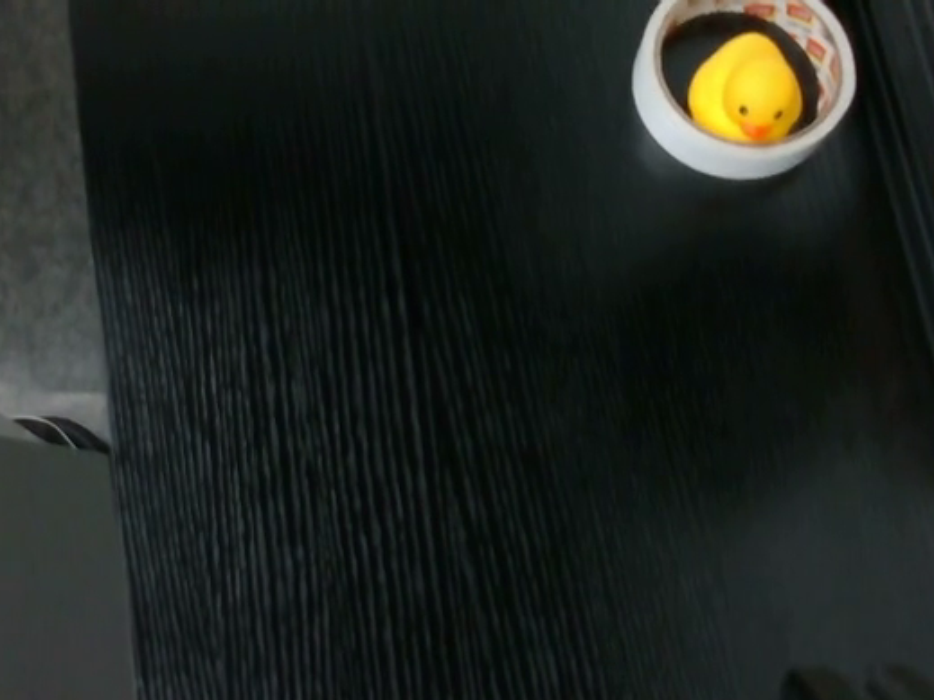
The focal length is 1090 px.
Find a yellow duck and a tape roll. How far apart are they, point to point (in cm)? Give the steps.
Yellow duck: at (745, 89), depth ≈ 44.9 cm
Tape roll: at (693, 152), depth ≈ 47.3 cm
Gap across the image ≈ 2.4 cm
Depth gap = 47.3 - 44.9 = 2.4 cm
Total distance = √(gap across the image² + depth gap²) = √(2.4² + 2.4²) = 3.4 cm
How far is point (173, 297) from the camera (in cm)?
45.9
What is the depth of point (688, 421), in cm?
45.6
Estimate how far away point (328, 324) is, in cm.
45.9
